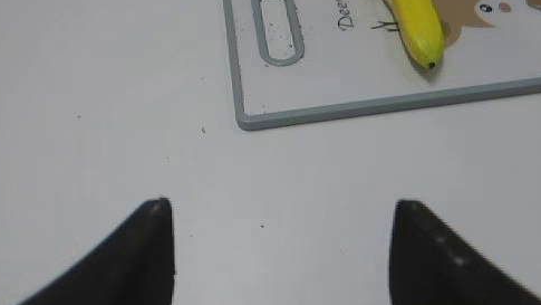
### Determine whether the gripper is lined up with the board near (x=248, y=21) to a tolerance of 2.3 centimetres.
No

### How deep is the board near (x=248, y=21) relative to the fingertips, in the gripper's pointing direction? (in centimeters)
About 40.6 centimetres, forward only.

